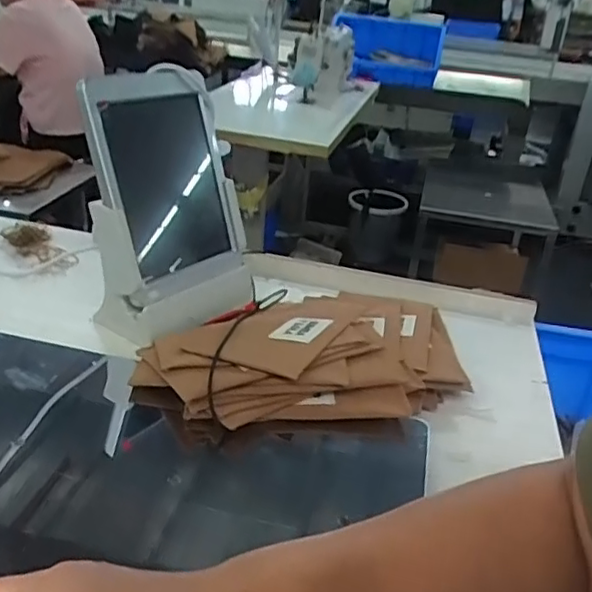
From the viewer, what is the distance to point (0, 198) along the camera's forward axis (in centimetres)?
196.6

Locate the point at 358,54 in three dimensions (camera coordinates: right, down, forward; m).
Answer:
(0.269, -1.039, 2.672)

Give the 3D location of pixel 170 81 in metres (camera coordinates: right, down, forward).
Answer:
(-0.123, -0.211, 0.611)

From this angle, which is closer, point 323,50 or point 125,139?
point 125,139

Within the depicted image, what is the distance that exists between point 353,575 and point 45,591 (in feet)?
0.476

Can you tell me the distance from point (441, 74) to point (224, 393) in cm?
256.9

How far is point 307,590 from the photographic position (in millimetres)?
303

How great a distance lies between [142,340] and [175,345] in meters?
0.084

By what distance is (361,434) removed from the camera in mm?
499

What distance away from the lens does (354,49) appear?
2.621m

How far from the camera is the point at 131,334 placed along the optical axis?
1.996 feet

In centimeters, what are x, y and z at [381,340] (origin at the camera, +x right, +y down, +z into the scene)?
(7.8, 4.0, 56.4)

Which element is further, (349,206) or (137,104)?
(349,206)

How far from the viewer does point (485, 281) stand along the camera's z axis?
2.150 metres

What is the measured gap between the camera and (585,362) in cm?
79.8

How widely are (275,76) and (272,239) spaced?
0.726 m

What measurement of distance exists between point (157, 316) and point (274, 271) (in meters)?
0.198

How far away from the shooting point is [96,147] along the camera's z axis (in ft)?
1.844

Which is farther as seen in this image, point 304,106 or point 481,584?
point 304,106

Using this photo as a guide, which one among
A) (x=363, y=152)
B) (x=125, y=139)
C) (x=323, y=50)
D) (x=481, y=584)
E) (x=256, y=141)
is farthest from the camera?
(x=363, y=152)

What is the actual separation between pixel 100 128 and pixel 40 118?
6.777 ft

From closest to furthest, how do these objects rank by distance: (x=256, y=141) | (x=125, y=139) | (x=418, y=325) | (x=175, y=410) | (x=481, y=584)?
1. (x=481, y=584)
2. (x=175, y=410)
3. (x=125, y=139)
4. (x=418, y=325)
5. (x=256, y=141)

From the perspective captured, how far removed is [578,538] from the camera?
0.348 metres
